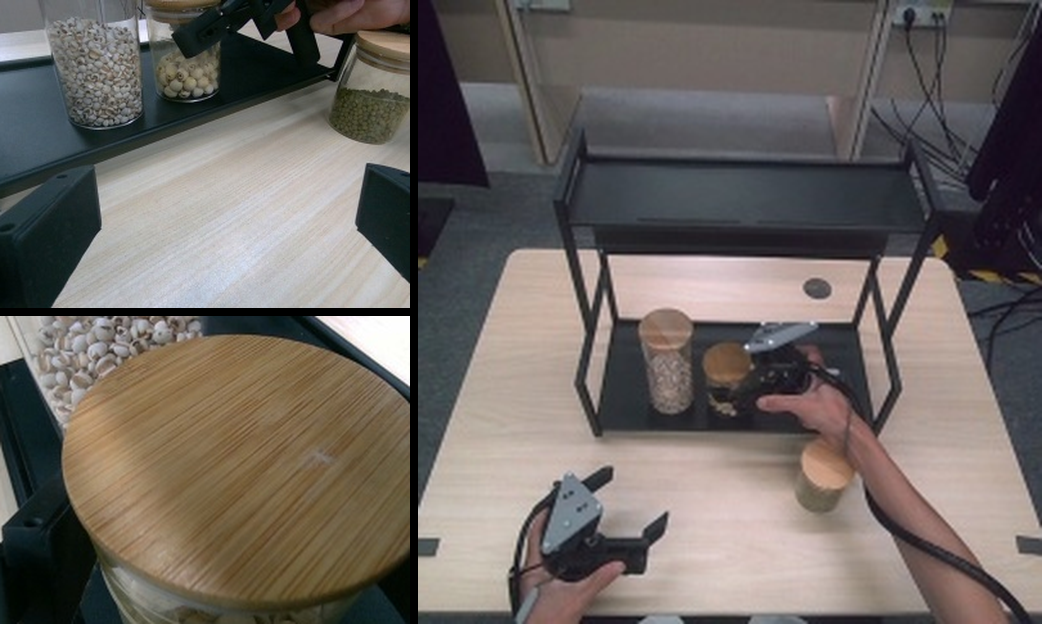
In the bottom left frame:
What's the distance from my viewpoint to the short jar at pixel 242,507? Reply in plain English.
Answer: 0.06 m, roughly.
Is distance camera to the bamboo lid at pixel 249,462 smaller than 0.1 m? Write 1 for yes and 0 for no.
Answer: 1
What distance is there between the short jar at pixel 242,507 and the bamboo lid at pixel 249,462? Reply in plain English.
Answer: That's roughly 0.01 m.
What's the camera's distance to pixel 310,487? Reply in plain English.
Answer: 0.07 m or so.
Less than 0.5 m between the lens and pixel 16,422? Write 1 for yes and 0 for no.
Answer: 1
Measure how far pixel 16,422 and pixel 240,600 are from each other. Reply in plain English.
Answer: 0.23 m
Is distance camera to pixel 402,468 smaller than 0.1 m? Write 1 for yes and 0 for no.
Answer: 1
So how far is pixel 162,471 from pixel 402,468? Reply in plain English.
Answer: ~0.04 m
